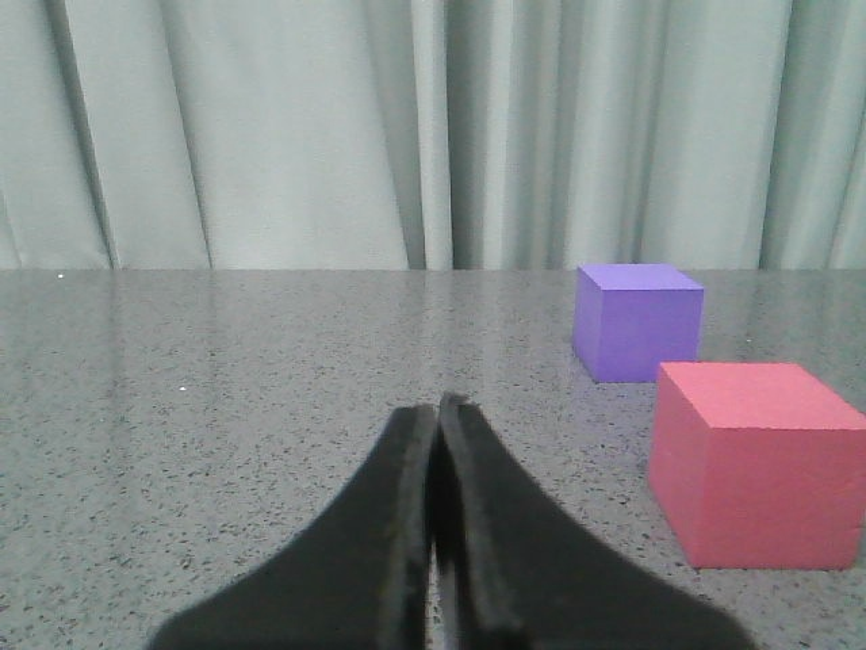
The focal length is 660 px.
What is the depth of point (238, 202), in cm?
65.7
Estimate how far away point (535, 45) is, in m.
0.640
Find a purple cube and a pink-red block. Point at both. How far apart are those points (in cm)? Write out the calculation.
Purple cube: at (636, 310), depth ≈ 39.6 cm
Pink-red block: at (759, 454), depth ≈ 23.7 cm
Difference in the image plane ≈ 4.7 cm
Depth difference = 39.6 - 23.7 = 15.9 cm
Distance = sqrt(difference in the image plane^2 + depth difference^2) = sqrt(4.7^2 + 15.9^2) = 16.6 cm
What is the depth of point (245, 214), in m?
0.660
